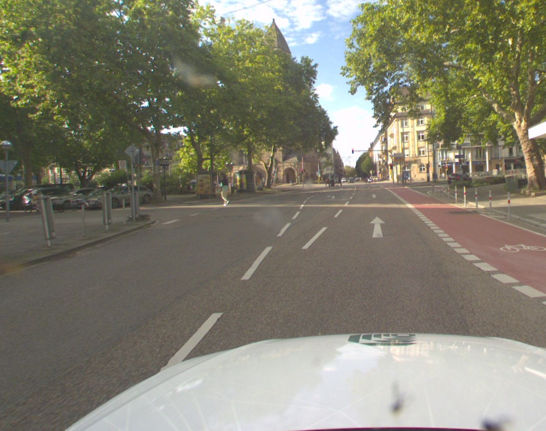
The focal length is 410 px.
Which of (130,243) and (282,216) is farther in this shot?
(282,216)

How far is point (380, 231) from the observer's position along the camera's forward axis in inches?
424

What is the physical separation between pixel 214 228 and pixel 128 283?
695 centimetres

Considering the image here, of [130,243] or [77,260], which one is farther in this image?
[130,243]

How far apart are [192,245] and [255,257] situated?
9.20ft

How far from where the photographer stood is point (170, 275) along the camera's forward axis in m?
7.24

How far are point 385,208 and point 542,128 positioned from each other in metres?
7.84

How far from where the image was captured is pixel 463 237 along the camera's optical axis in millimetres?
9069

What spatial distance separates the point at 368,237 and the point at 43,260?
6772mm

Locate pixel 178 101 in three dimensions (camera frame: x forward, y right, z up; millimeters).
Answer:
(31970, -6433, 8257)

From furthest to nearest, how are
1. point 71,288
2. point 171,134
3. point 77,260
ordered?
point 171,134 > point 77,260 > point 71,288

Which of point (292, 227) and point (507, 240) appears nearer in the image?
point (507, 240)

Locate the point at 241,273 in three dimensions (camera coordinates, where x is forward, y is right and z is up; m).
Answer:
(6.84, -0.39, -0.87)

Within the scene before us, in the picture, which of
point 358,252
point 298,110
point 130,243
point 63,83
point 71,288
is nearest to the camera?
point 71,288

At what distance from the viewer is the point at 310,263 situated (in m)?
7.33

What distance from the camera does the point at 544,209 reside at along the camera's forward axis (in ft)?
31.1

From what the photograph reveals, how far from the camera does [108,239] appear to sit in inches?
504

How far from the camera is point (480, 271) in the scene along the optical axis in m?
5.89

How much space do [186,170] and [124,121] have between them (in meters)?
19.3

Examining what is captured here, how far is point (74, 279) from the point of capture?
25.1 feet

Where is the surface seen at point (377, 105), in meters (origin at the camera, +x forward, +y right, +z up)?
(27.30, 7.27, 7.53)

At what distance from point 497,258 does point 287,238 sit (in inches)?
206

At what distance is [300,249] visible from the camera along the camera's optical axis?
8.79m
